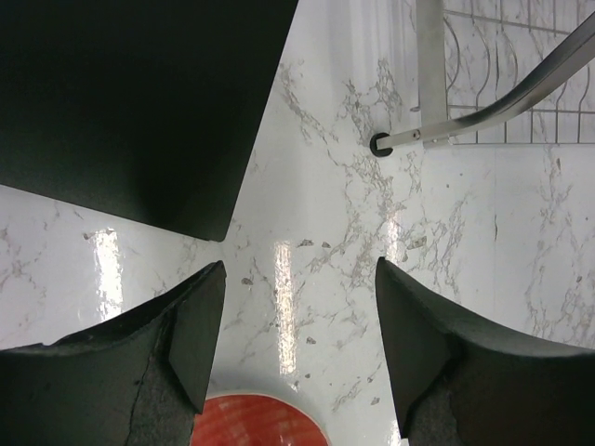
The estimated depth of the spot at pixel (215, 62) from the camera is 28.6 cm.
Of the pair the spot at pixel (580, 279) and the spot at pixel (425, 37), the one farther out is the spot at pixel (580, 279).
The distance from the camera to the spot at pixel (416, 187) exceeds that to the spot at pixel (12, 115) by 13.8 cm.
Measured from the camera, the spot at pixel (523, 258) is 44.3 cm away.
